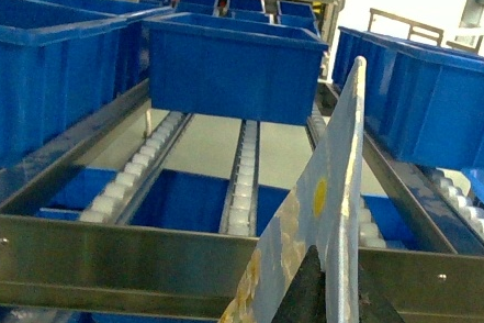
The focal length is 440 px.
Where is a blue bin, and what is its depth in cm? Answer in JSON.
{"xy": [214, 65], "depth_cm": 78.8}
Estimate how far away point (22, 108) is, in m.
0.502
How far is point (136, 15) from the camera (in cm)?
80.1
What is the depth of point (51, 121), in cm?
57.2
